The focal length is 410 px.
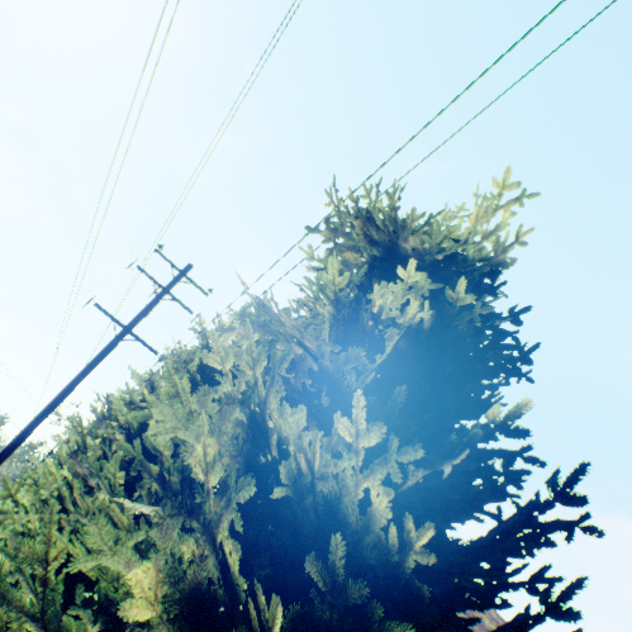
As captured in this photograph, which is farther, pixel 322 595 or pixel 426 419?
pixel 426 419

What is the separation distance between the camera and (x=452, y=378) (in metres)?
3.13

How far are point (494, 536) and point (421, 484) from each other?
0.50 metres

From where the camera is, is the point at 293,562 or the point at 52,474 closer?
the point at 293,562

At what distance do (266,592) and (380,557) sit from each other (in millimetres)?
574

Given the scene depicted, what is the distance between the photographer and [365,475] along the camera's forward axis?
6.02ft

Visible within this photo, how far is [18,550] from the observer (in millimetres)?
1924

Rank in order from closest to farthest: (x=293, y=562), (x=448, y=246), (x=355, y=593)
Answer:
(x=355, y=593)
(x=293, y=562)
(x=448, y=246)

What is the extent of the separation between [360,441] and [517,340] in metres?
2.74

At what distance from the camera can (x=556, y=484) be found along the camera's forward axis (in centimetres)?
257

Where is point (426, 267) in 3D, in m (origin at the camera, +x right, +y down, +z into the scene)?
(1.00, -0.43, 3.82)

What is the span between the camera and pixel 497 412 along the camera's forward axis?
2425mm

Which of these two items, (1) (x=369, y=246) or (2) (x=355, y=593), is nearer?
(2) (x=355, y=593)

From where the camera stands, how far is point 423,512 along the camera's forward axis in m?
2.22

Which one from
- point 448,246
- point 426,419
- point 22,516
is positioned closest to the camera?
point 426,419

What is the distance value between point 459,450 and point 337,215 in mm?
2981

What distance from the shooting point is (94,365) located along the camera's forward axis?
379 inches

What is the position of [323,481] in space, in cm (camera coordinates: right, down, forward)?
(3, 73, 174)

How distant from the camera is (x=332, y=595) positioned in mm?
1483

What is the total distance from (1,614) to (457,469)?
2.52 meters

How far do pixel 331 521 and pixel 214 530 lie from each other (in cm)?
50

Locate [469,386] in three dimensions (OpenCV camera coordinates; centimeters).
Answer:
(137, 65, 374)
